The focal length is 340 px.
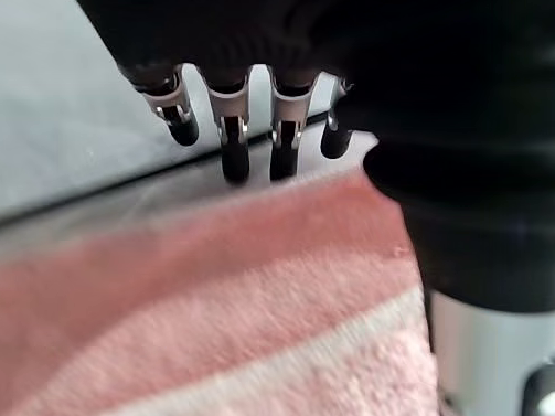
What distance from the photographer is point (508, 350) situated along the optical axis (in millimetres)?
67

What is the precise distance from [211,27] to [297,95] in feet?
0.29

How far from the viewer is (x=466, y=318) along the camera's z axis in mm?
71

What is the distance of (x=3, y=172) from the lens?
20.9 centimetres

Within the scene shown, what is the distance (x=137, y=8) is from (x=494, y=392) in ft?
0.33

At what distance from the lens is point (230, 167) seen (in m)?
0.20

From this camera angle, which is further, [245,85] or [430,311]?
[245,85]

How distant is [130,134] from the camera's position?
0.21 metres

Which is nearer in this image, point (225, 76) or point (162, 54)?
point (162, 54)

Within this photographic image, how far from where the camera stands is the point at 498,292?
0.07 meters

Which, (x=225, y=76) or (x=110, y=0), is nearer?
(x=110, y=0)

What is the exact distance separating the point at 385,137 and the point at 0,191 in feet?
0.80

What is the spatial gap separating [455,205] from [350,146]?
16.8cm

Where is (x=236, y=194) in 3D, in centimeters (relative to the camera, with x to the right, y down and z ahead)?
(-2.7, -0.9, 21.9)

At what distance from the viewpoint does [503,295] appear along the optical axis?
0.06 meters

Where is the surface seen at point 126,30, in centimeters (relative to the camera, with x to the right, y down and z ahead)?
(-3.1, -3.6, 6.9)

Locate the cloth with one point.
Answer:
(182,330)

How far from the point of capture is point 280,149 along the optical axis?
190 millimetres
